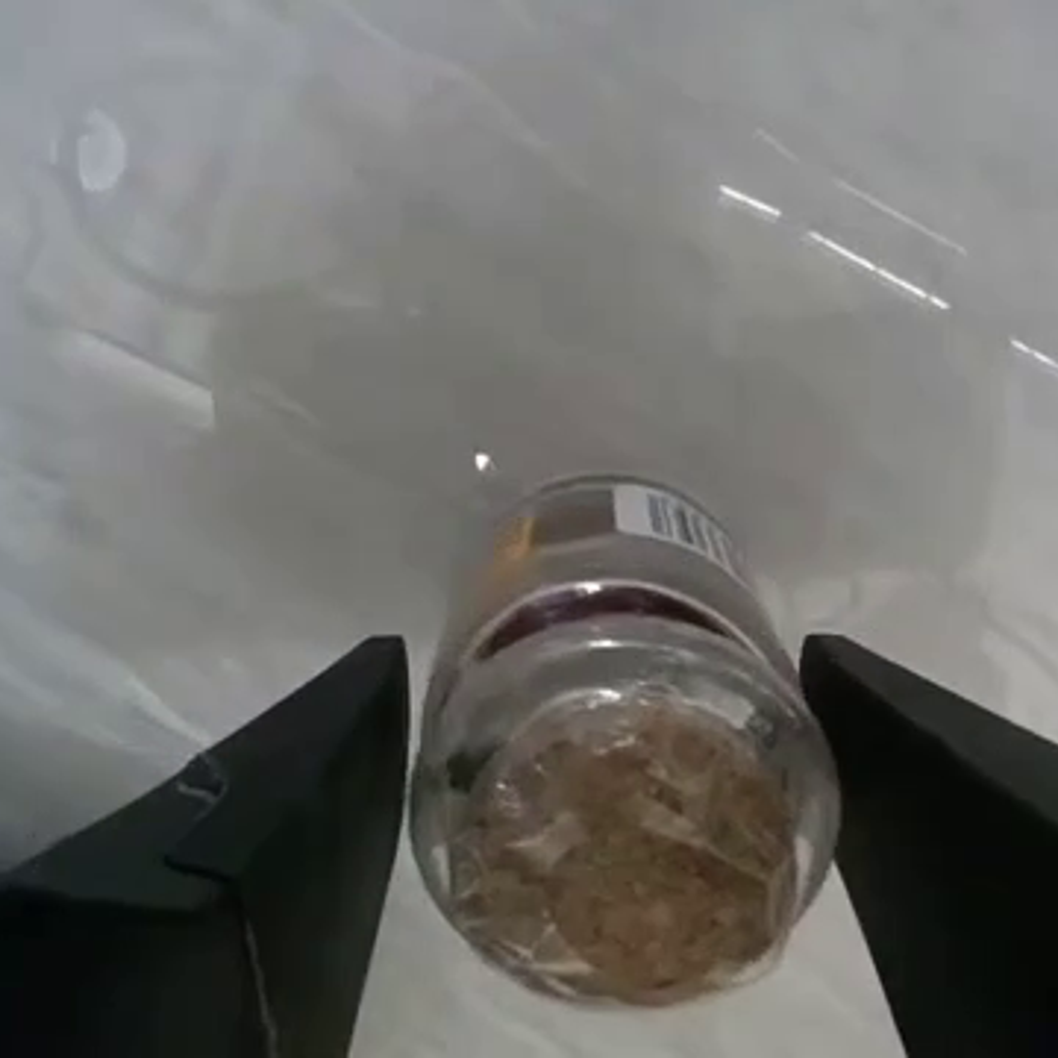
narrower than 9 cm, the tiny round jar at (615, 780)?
Yes.

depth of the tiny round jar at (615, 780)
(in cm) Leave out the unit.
8

